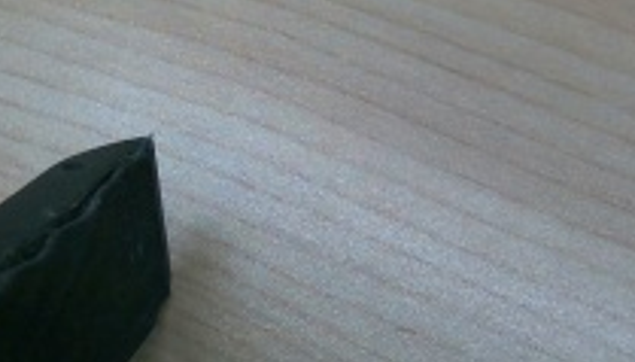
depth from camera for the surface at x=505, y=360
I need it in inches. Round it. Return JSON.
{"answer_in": 4}
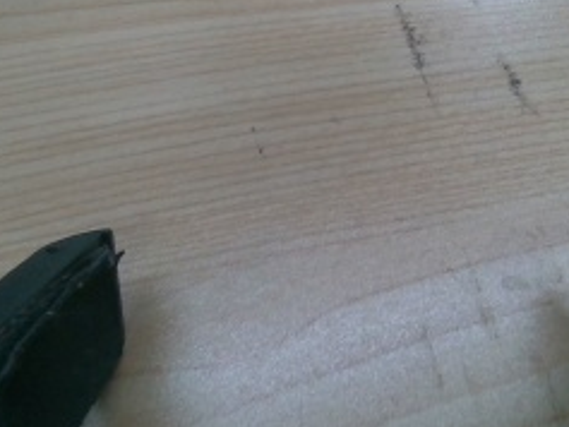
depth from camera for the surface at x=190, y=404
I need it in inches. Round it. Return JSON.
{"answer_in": 4}
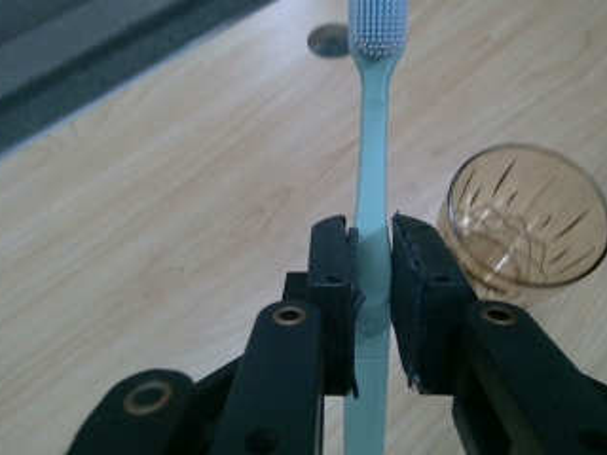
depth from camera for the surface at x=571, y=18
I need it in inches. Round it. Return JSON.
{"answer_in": 15}
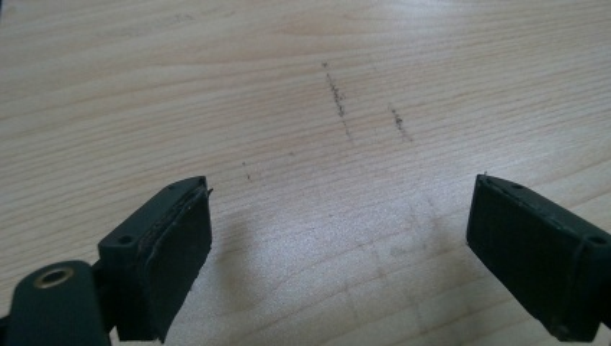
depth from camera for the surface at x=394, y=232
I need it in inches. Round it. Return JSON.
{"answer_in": 4}
